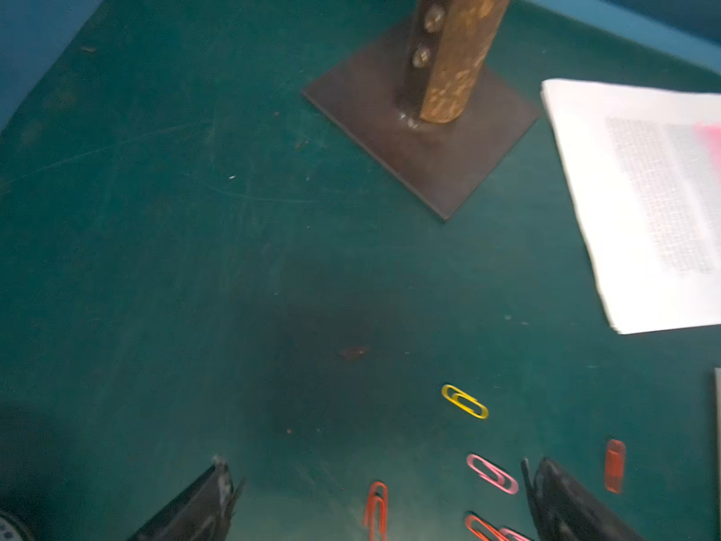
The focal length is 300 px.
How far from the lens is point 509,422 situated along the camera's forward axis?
16.7cm

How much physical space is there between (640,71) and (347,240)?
34.2 cm

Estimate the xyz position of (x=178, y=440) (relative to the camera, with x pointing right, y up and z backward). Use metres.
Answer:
(-0.090, -0.080, -0.153)

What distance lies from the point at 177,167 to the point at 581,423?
0.295 m

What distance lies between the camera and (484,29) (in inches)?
6.97

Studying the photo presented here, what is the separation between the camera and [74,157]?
0.204 m

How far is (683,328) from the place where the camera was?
198 mm

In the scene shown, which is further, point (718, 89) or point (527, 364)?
point (718, 89)

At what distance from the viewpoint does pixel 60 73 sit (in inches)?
8.89

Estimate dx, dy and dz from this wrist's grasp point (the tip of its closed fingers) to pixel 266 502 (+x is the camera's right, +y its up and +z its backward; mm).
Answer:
(-53, -49, -54)

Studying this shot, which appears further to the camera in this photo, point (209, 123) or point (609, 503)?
point (209, 123)

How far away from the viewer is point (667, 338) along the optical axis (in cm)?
19.4

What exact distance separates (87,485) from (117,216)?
134 millimetres

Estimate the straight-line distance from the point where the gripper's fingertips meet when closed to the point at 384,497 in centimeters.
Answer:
7.9

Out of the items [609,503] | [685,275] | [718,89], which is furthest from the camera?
[718,89]

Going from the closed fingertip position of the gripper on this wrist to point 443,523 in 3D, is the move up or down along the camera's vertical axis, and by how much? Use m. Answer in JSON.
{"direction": "down", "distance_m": 0.066}

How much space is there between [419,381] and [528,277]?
104 mm

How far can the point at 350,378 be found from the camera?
16.9 centimetres

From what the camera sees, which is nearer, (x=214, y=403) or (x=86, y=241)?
(x=214, y=403)

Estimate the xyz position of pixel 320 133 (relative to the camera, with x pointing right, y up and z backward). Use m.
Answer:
(-0.028, 0.091, -0.227)

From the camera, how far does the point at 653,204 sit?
0.772ft

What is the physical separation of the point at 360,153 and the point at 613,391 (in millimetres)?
226

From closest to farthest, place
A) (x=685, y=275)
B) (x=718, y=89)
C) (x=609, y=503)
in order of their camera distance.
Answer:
1. (x=609, y=503)
2. (x=685, y=275)
3. (x=718, y=89)

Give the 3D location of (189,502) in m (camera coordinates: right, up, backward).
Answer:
(-0.042, -0.053, -0.074)

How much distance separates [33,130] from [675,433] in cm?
44.1

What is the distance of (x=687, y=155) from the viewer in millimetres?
259

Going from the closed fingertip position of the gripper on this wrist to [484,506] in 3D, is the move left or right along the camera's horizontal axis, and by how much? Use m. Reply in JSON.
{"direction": "right", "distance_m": 0.060}
